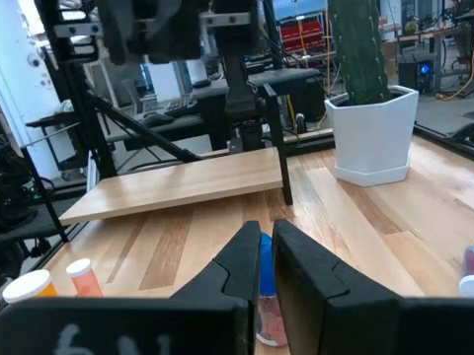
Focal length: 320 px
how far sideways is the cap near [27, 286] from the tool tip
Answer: left 24.0 cm
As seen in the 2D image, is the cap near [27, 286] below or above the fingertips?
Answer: below
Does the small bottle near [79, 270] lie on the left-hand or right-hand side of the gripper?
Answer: left
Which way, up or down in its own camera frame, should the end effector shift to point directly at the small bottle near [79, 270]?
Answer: down
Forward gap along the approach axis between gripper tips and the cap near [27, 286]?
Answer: about 18.9 cm
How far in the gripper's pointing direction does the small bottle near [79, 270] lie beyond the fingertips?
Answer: about 21.4 cm
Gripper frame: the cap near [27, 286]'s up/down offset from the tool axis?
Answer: down 17.7 cm
